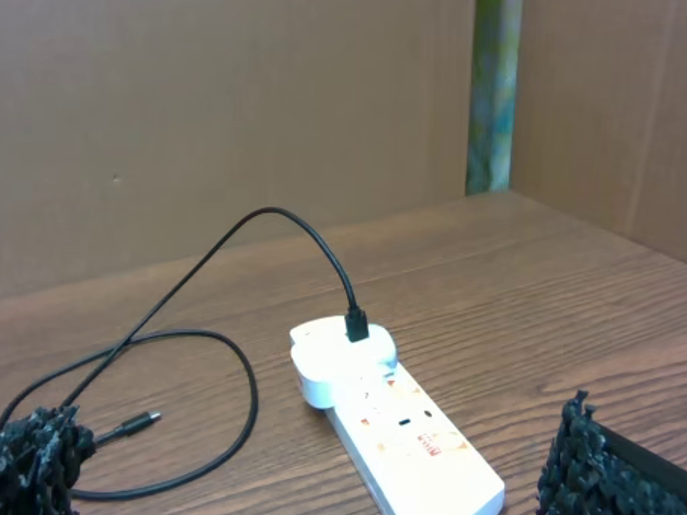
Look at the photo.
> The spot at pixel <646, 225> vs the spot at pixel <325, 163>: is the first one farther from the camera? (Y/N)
N
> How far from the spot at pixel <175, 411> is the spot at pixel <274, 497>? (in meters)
0.114 m
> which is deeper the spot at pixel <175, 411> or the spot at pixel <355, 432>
the spot at pixel <175, 411>
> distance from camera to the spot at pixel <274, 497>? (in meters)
0.294 m
